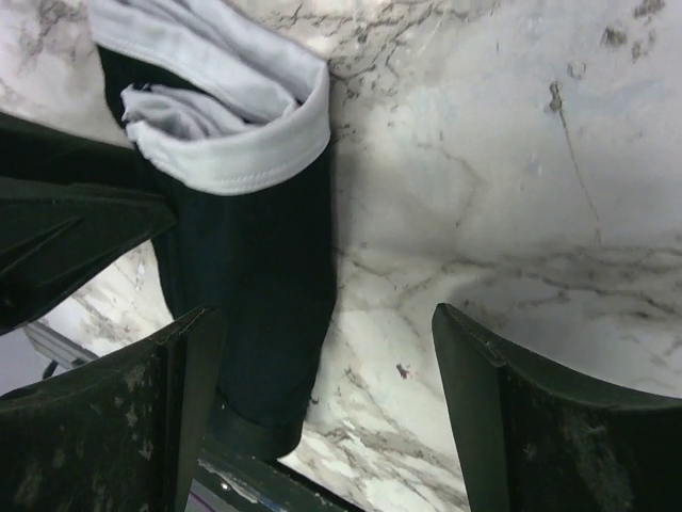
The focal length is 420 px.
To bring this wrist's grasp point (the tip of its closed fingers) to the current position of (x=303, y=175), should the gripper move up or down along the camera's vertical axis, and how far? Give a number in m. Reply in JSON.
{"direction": "up", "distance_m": 0.047}

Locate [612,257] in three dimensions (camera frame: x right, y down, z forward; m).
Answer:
(0.072, 0.000, 0.111)

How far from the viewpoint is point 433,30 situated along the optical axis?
0.11 m

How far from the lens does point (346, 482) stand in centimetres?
26.7

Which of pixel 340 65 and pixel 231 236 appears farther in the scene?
pixel 231 236

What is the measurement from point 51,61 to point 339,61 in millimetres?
193

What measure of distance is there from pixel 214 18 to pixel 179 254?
0.10m

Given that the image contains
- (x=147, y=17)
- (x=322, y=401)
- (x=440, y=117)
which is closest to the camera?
(x=440, y=117)

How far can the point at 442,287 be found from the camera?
0.486 feet

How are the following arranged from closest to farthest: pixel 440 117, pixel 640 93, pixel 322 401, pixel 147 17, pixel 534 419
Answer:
1. pixel 534 419
2. pixel 640 93
3. pixel 440 117
4. pixel 147 17
5. pixel 322 401

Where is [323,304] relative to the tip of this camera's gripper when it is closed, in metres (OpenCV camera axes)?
(-0.003, 0.000, 0.031)

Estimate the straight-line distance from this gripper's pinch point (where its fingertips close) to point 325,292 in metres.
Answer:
0.03

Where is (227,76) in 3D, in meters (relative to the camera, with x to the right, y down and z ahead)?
(-0.039, -0.061, 0.139)

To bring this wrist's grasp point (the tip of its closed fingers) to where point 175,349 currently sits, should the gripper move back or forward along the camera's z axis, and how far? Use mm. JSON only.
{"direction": "back", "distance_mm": 44}

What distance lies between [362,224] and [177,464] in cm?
9.6

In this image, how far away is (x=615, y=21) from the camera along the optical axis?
3.46 inches

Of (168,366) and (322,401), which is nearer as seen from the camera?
(168,366)

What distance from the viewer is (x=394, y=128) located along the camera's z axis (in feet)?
0.42

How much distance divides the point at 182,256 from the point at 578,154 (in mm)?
157

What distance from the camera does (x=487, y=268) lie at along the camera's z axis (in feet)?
0.44

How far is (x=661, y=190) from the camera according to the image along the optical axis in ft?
0.32

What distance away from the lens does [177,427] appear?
0.11 m

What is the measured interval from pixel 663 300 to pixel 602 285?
1.4 cm

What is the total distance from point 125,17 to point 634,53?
152 millimetres

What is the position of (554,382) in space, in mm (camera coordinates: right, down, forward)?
(39, 23, 77)

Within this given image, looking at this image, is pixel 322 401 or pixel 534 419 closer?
pixel 534 419

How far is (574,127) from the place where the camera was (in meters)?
0.10
